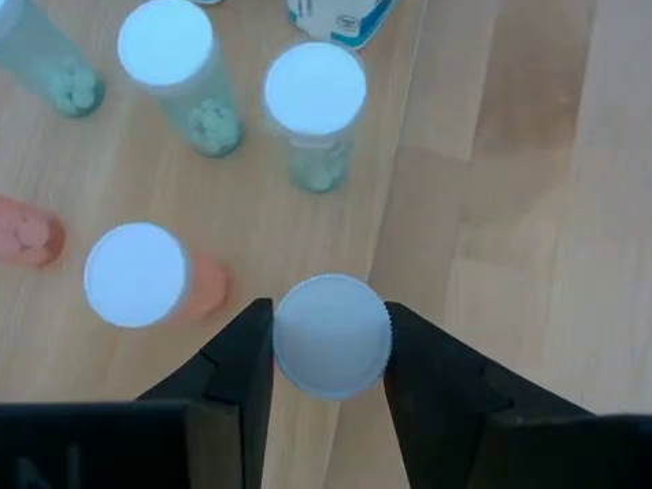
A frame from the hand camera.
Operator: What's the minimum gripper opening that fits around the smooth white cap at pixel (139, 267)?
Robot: 2.6 centimetres
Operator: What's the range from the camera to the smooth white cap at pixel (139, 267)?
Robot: 10.9 centimetres
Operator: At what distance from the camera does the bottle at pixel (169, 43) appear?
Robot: 11.7 centimetres
